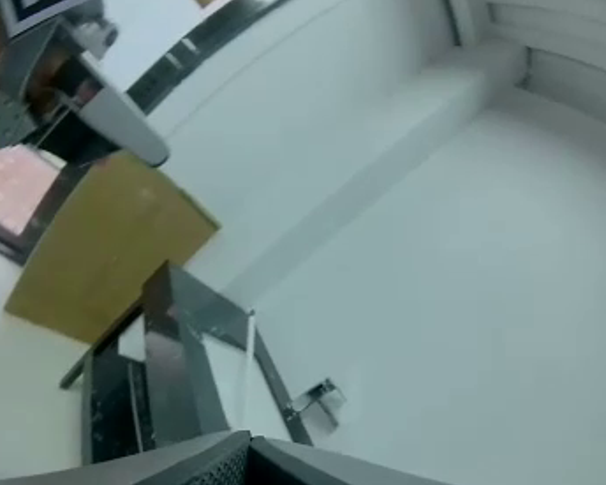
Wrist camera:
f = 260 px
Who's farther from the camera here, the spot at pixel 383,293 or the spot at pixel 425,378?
the spot at pixel 383,293
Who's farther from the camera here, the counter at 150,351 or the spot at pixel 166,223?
the spot at pixel 166,223
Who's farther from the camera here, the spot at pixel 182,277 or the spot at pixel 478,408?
the spot at pixel 182,277
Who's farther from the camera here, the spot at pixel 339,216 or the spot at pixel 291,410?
the spot at pixel 339,216
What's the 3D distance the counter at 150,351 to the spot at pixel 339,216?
1055 millimeters
